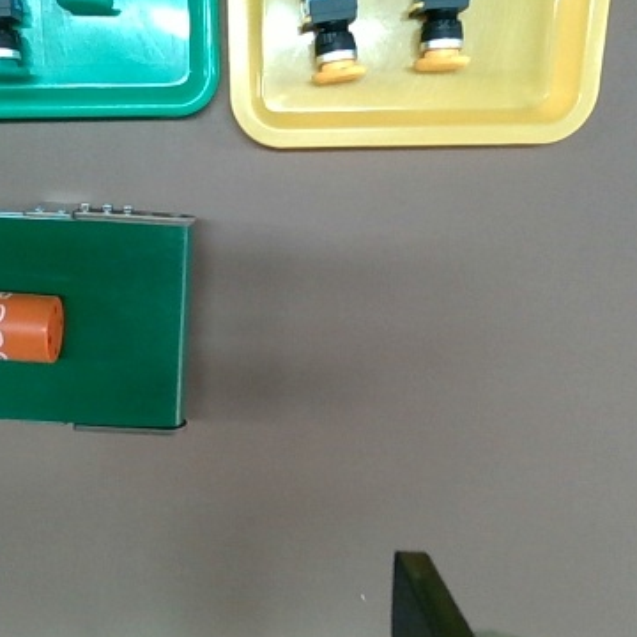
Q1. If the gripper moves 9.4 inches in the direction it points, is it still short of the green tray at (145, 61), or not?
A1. Yes

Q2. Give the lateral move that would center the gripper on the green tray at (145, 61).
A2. From here, 5.7 centimeters left.

